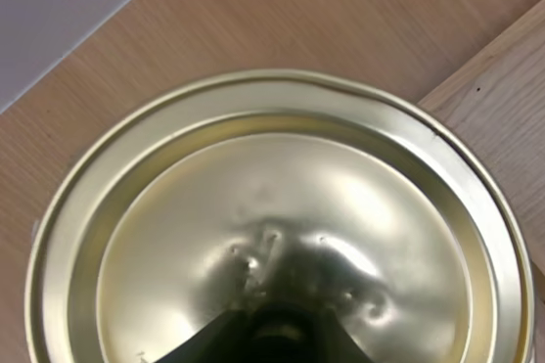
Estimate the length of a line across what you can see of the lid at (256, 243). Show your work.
True size ≈ 16.3 cm
Endpoints: (40, 227), (528, 265)
Size in the image = sqrt((528 - 40)^2 + (265 - 227)^2) = 489 px
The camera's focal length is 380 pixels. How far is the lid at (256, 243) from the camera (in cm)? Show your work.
Distance from the camera = focal length * true size / size in the image = 380 * 16.3 / 489 = 12.7 cm
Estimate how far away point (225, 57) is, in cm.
21.0
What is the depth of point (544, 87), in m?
0.202
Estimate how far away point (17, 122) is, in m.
0.210
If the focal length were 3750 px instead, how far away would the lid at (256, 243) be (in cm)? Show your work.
Distance from the camera = focal length * true size / size in the image = 3750 * 16.3 / 489 = 125.0 cm
